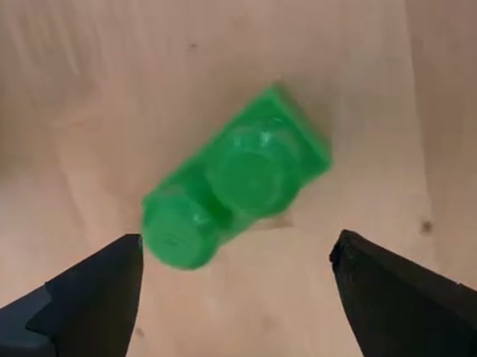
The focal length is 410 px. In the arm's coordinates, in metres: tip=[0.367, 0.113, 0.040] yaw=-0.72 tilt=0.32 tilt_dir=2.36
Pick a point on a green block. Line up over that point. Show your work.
Green block: at (234, 179)
Where the gripper would land: (258, 226)
Offset right in the image ≈ -0.005 m
Offset up in the image ≈ 0.018 m
Image right, in the arm's axes = (cos(yaw), sin(yaw)) = (cos(-0.72), sin(-0.72)) = (0.752, -0.659)
Image up, in the arm's axes = (-sin(yaw), cos(yaw)) = (0.659, 0.752)
Move = offset right × image right + offset up × image up = -0.005 × (0.752, -0.659) + 0.018 × (0.659, 0.752) = (0.008, 0.017) m
Target = tip + move = (0.367, 0.113) + (0.008, 0.017) = (0.375, 0.130) m
Length of the move = √(0.008² + 0.017²) = 0.019 m
Lined up already (within 0.02 m)? 0.019 < 0.02, so yes
